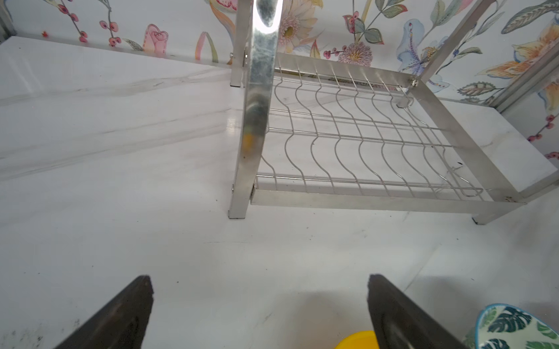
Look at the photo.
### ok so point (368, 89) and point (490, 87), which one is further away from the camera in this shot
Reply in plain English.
The more distant is point (490, 87).

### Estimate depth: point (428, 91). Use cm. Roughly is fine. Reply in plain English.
The depth is 45 centimetres.

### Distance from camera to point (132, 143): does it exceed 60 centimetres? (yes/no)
No.

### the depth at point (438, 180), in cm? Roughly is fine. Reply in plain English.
That's 41 centimetres.

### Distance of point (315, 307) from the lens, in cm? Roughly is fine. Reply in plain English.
24 centimetres from the camera.

